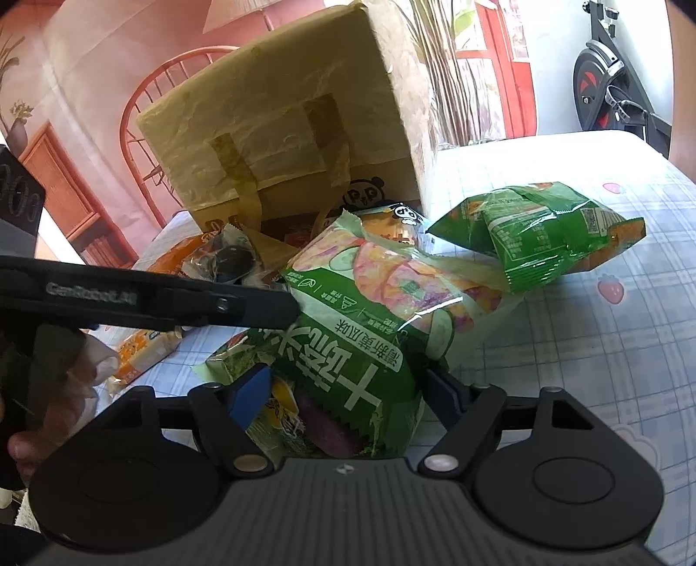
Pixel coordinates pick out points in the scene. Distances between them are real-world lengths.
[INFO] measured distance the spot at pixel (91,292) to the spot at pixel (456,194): 34.1 cm
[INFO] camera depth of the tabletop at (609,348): 16.0 cm
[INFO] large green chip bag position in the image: (383,314)
